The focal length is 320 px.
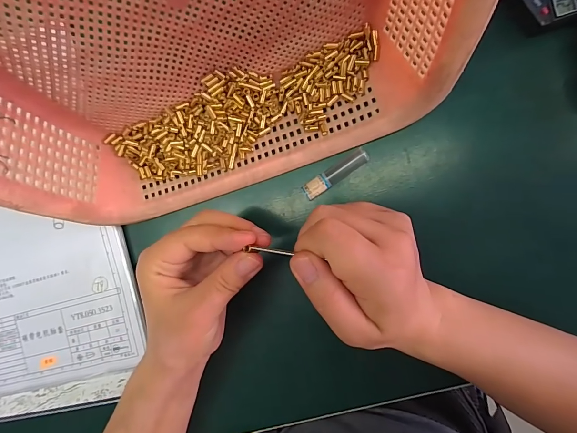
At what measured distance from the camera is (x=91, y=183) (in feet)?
0.825

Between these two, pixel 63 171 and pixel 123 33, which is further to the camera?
pixel 63 171

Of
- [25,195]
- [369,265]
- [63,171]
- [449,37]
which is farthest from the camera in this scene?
[63,171]

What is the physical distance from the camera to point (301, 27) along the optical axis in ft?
0.710

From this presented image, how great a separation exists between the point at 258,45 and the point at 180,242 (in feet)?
0.485

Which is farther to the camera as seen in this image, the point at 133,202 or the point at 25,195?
the point at 133,202

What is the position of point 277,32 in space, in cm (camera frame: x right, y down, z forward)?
(-0.8, -12.4, 21.9)

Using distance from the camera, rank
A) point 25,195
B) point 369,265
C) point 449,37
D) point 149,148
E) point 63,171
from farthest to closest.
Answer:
point 149,148
point 63,171
point 25,195
point 449,37
point 369,265

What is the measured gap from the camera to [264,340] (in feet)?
0.943

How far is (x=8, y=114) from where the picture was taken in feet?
0.662

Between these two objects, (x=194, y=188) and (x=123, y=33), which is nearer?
(x=123, y=33)

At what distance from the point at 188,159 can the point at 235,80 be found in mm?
72

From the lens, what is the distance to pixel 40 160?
218 millimetres

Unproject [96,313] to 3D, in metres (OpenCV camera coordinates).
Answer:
(-0.170, 0.086, 0.282)

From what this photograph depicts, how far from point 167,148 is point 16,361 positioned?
249 millimetres

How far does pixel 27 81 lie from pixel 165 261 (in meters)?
0.147

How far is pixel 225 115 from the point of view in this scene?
247mm

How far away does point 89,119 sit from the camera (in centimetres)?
24.6

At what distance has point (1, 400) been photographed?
308 millimetres

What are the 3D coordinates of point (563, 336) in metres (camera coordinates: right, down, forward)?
(0.182, 0.079, 0.220)

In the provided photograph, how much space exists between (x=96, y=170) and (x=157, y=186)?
48 mm

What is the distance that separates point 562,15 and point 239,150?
23.7 centimetres

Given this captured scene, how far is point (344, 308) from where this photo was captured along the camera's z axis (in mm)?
163
